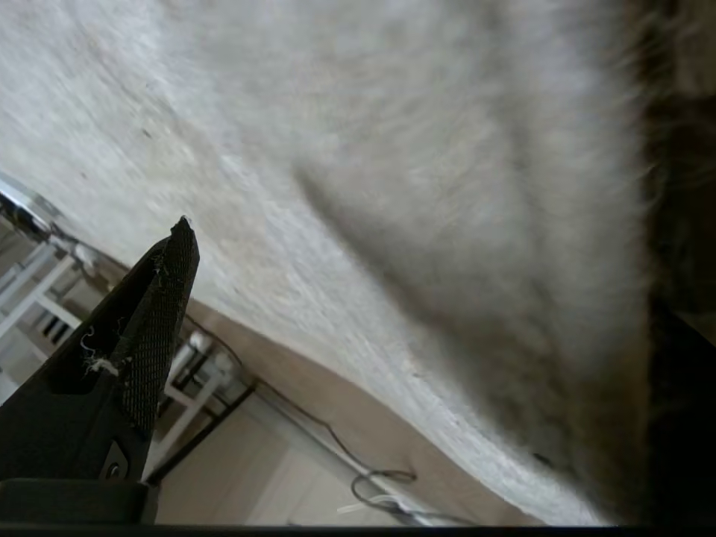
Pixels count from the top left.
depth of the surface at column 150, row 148 26.5 cm.
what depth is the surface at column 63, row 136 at 35.8 cm.
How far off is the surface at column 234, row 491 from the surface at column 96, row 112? 258.8 cm.
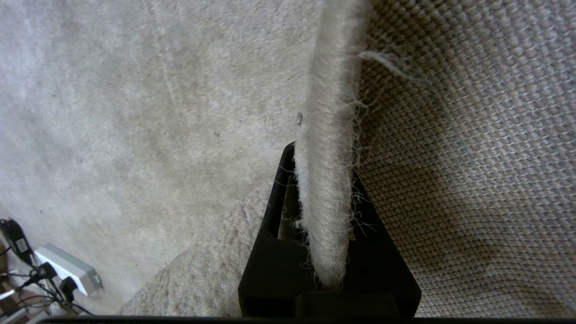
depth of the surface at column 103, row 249 56.4 cm.
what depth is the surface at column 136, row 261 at 50.8 cm.
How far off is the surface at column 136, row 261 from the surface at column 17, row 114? 33.1 cm.
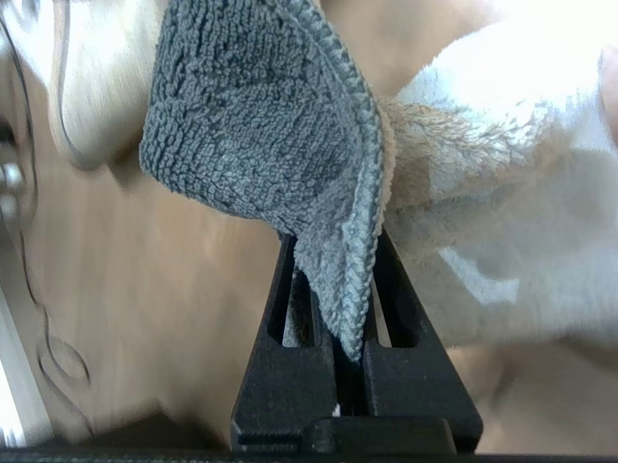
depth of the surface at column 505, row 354 29.4 cm.
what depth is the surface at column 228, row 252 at 48.9 cm.
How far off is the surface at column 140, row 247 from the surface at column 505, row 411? 54.7 cm.
